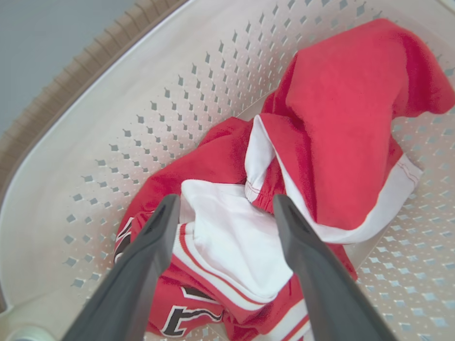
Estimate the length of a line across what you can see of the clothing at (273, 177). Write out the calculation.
Actual size ≈ 17.3 cm
Opposite edges: (206, 134), (367, 238)
Apparent size = √((367 − 206)² + (238 − 134)²) = 192 px
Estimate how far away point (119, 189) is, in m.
0.20
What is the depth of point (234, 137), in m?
0.22
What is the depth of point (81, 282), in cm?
14.8
